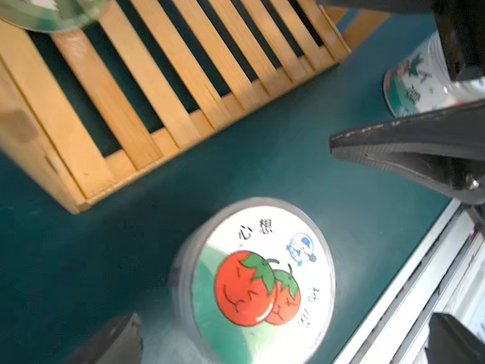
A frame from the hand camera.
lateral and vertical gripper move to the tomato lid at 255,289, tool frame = 14 millimetres to the left, 39 millimetres down
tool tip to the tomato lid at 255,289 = 59 millimetres
